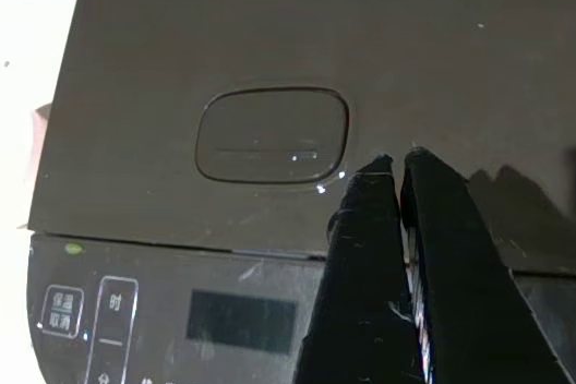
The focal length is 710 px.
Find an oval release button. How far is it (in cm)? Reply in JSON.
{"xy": [272, 135], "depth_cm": 23.3}
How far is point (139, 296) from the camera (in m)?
0.250
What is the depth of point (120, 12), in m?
0.289
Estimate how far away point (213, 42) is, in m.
0.257
